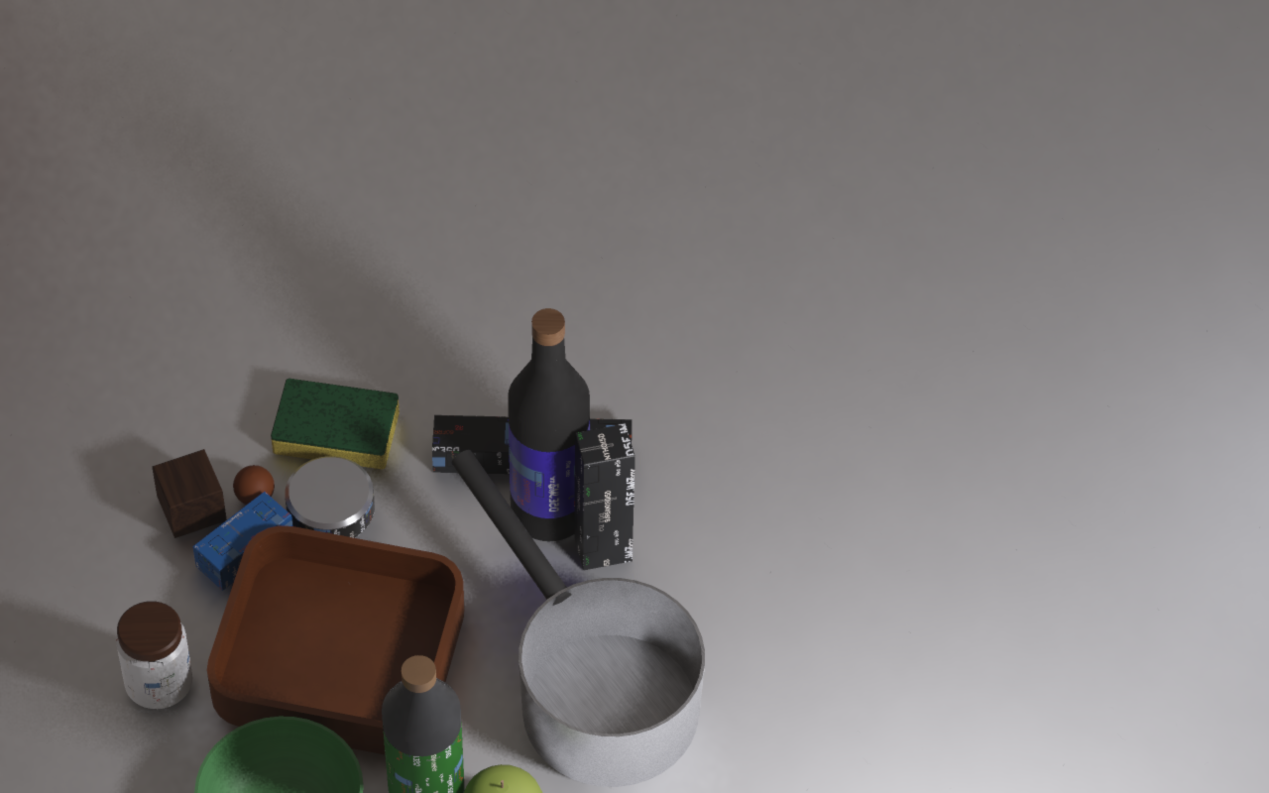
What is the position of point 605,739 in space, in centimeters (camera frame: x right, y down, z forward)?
(-2.6, 30.8, 313.6)

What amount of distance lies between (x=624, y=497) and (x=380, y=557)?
244mm

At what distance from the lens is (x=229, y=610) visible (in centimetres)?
325.8

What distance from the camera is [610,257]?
3572 mm

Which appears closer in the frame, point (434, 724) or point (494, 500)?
point (434, 724)

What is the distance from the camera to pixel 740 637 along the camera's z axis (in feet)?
10.847

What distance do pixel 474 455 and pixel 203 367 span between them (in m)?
0.303

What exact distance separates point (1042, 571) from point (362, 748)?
0.674 m

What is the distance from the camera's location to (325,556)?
333.1cm

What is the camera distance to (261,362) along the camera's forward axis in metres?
3.487

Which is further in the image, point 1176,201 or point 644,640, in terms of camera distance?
point 1176,201

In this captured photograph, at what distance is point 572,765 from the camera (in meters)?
3.192

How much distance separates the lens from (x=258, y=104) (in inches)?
145.07

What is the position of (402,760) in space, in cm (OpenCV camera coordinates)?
(-20.5, 32.2, 308.9)

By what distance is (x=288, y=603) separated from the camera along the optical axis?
10.884 feet

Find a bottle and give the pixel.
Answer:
[546, 432]

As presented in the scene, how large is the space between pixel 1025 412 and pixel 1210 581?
25.6 cm

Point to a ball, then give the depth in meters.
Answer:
(253, 483), 3.356 meters

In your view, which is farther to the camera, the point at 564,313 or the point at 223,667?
the point at 564,313
